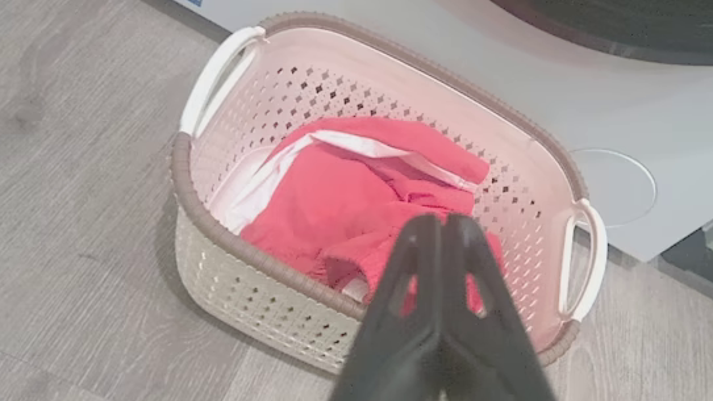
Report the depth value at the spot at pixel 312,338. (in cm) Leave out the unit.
46.6

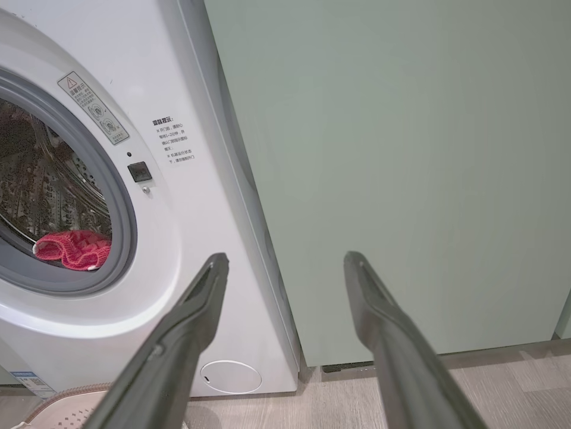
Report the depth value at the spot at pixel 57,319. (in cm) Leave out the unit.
50.3

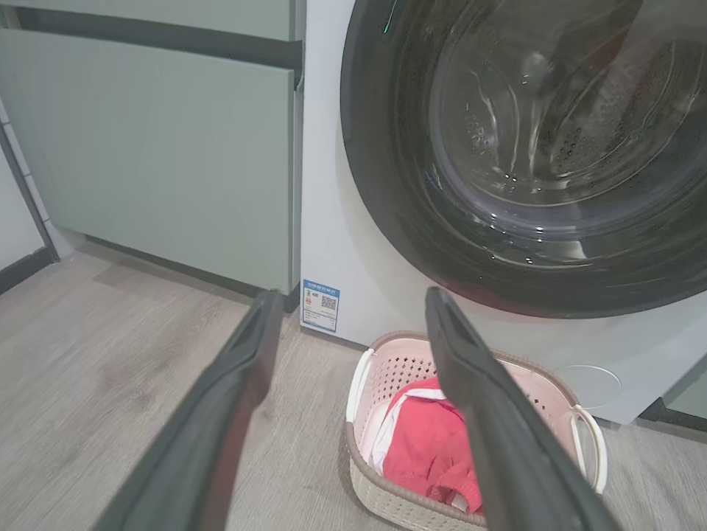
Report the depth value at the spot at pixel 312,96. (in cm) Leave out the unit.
45.8

